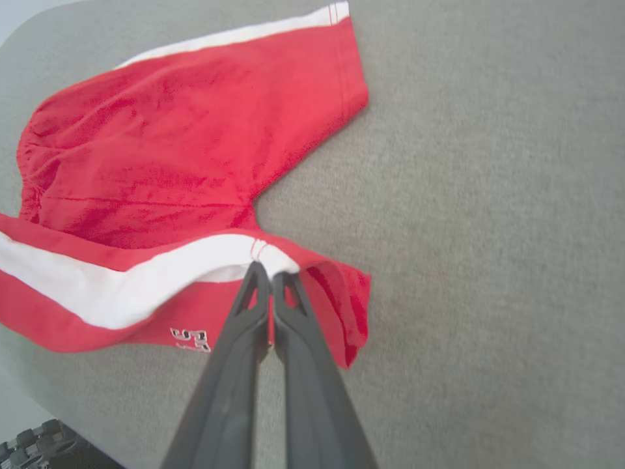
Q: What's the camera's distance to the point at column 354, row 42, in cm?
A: The depth is 26.5 cm.
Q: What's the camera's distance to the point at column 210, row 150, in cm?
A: The depth is 23.8 cm.
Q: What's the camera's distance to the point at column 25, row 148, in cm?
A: The depth is 26.8 cm.
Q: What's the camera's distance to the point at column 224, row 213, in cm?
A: The depth is 21.7 cm.
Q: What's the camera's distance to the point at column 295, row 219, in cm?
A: The depth is 21.3 cm.
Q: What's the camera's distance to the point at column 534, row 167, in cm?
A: The depth is 20.3 cm.
